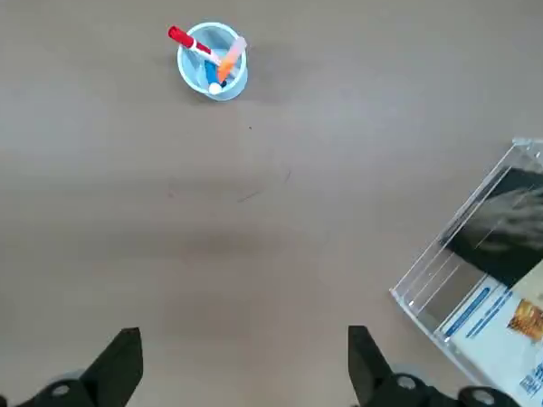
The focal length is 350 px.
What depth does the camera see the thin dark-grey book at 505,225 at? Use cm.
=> 50.1 centimetres
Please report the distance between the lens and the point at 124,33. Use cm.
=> 55.1 centimetres
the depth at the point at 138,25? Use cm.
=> 54.8 centimetres
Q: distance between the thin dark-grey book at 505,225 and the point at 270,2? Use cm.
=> 48.1 centimetres
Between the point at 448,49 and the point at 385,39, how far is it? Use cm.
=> 9.7 centimetres
